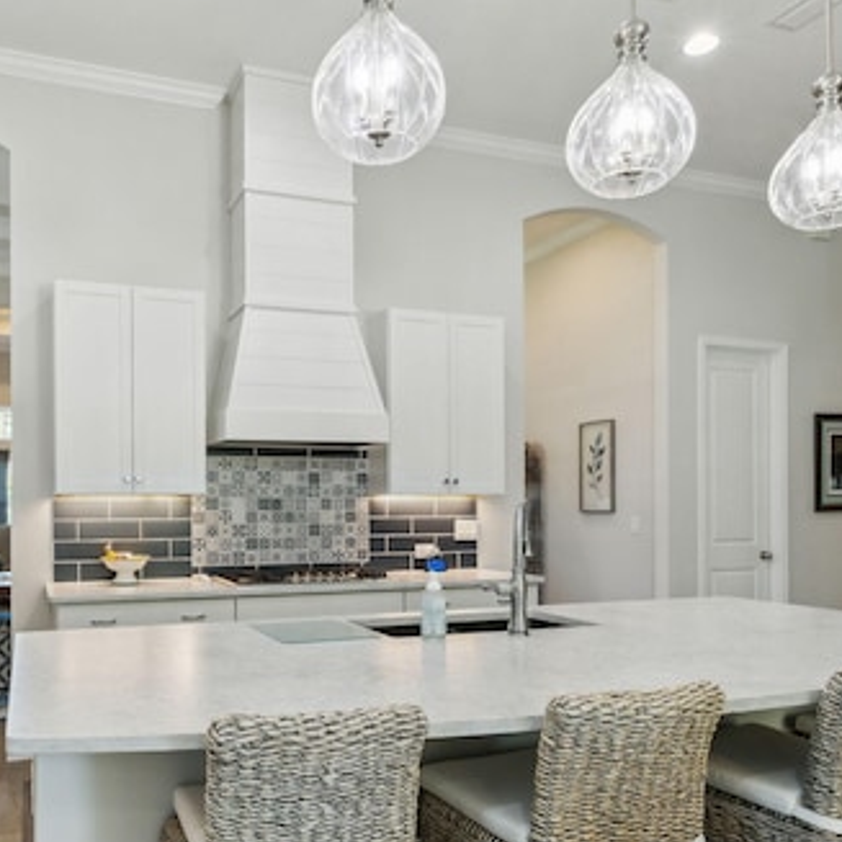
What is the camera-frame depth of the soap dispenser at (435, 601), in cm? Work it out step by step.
Edges: (434, 555), (433, 638)
True span across the line of sight ≈ 22.7 cm
Span in pixels = √((434 - 433)² + (638 - 555)²) = 83 px
Focal length ≈ 840 px
Depth = focal length · true span / span in pixels = 840 · 22.7 / 83 = 229.7 cm
